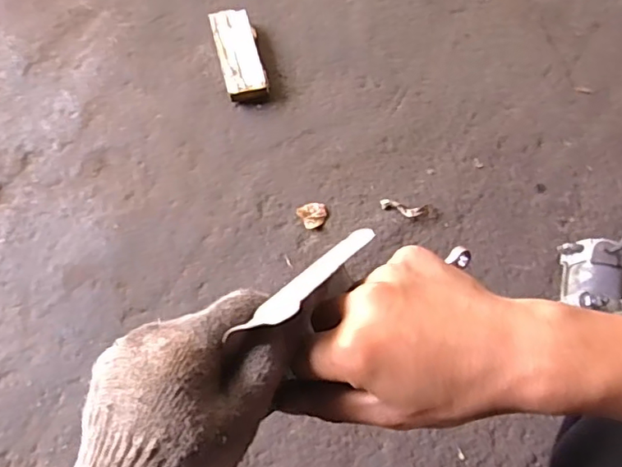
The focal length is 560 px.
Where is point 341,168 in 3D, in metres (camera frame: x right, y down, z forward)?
(0.048, -0.096, 0.820)

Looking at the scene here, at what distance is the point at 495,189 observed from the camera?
0.802m

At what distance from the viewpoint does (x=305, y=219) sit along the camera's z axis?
80.6 centimetres

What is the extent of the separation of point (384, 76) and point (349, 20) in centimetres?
11.7

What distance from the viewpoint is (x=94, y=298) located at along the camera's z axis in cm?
78.4

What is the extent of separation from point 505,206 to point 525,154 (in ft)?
0.285

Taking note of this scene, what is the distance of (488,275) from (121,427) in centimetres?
61.0

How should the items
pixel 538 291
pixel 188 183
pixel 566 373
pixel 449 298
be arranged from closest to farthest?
1. pixel 566 373
2. pixel 449 298
3. pixel 538 291
4. pixel 188 183

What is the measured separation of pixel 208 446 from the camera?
253 millimetres

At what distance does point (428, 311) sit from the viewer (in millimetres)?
265

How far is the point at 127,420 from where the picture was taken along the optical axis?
0.251 m

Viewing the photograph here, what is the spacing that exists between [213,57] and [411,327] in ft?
2.450

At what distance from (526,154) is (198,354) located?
685mm

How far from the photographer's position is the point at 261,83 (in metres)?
0.861

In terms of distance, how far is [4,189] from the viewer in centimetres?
84.7

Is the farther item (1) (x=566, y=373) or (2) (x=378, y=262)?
(2) (x=378, y=262)

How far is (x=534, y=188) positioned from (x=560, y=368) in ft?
1.963

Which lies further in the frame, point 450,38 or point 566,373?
point 450,38

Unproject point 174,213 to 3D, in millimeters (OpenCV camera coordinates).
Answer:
(-190, -29, 816)

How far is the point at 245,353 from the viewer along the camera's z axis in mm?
271

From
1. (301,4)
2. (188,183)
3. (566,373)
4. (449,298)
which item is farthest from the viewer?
(301,4)

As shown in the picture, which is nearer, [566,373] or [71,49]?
[566,373]

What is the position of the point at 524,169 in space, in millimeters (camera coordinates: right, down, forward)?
(319, -94, 800)
